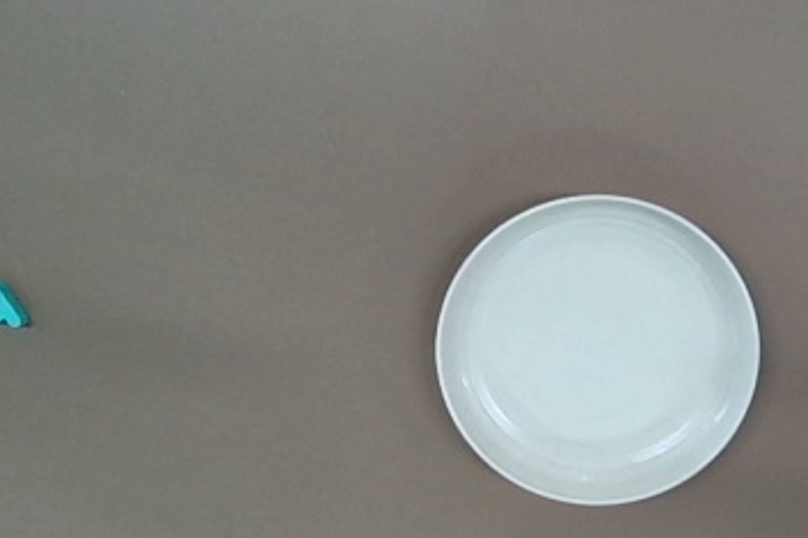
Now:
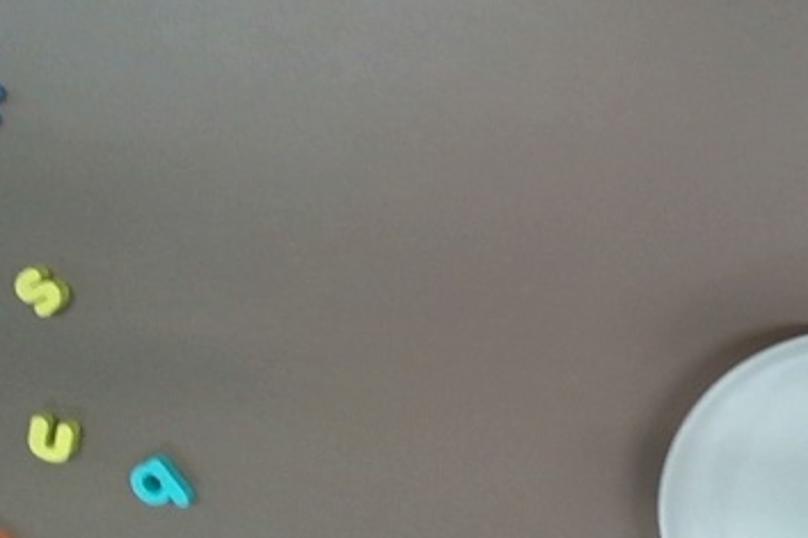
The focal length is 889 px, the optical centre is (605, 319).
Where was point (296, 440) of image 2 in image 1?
[122, 272]
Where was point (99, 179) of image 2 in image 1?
out of view
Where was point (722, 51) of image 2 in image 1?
out of view
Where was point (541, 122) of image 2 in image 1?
out of view
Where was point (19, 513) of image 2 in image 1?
out of view
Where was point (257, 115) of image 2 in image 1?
out of view
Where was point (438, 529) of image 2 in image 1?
[248, 363]
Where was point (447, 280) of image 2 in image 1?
[260, 133]
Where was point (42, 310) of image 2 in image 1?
out of view
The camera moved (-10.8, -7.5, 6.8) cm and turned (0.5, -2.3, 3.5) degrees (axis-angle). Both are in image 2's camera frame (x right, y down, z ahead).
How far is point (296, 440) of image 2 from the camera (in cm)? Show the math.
Same point in image 1: (122, 272)
Lens distortion: small
Corrected for the turn = (122, 272) rotated by (-0.5, 2.3, -3.5) degrees = (166, 309)
Shift in y = 309 − 440 = -131 px
Pixels from centre = 309 − 319 = -10 px
Depth = (focal length × move down − pixels from centre × move ahead) ÷ shift = (889 × (-7.5) − (-10) × 6.8) ÷ (-131) = (-6667.5 − (-68)) ÷ (-131) = -6599.5 ÷ (-131) = 50.4 cm
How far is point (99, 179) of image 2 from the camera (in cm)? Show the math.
Same point in image 1: out of view, so can't triangulate
Depth ≈ 46.2 cm
